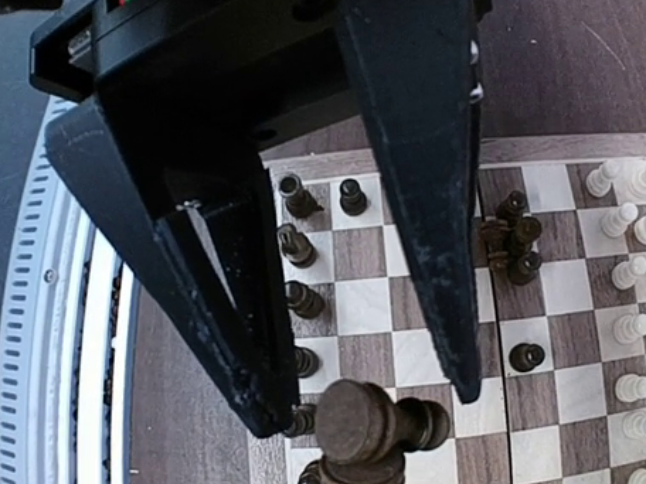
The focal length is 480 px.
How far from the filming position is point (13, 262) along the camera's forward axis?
1.107ft

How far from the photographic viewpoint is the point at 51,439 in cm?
28.9

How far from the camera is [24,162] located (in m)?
0.366

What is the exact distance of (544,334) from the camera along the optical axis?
0.791 feet

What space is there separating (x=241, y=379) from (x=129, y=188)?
4.3 cm

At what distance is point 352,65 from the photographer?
0.069 m

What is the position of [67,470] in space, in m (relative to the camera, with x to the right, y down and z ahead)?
(-0.185, 0.160, 0.284)

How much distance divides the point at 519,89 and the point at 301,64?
264 millimetres

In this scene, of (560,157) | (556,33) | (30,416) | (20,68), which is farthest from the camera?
(20,68)

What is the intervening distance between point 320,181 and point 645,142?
217 millimetres

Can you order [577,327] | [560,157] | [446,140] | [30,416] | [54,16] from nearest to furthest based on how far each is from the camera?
[446,140] < [54,16] < [577,327] < [560,157] < [30,416]

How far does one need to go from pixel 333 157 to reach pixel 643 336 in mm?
216

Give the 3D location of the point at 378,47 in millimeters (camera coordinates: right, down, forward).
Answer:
(8, -29, 66)

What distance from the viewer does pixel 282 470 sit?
24.3 cm

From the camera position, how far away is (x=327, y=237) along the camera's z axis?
0.913 feet

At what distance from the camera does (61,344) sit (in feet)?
1.021

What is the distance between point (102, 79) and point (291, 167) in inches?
8.52

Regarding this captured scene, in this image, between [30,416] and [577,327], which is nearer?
[577,327]

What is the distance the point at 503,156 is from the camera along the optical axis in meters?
0.276

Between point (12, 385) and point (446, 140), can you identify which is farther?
point (12, 385)

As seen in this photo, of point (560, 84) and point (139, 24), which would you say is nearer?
point (139, 24)

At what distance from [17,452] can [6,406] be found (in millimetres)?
36

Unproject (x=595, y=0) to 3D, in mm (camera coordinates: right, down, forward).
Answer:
(231, -211, 333)
